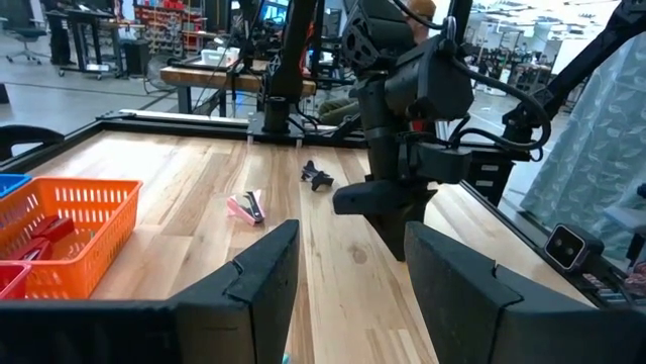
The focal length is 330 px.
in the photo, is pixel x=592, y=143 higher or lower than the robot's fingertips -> In the photo, pixel x=592, y=143 appears higher than the robot's fingertips.
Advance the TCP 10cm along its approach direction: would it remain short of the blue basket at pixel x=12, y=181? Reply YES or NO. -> YES
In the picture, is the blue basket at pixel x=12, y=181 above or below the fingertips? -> In the picture, the blue basket at pixel x=12, y=181 is above the fingertips.
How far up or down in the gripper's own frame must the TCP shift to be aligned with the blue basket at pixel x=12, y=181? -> The gripper should go 6.0cm down.
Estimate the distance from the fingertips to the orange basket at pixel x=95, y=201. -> Looks like 38.4cm.
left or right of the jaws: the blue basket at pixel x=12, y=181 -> Looks like left.
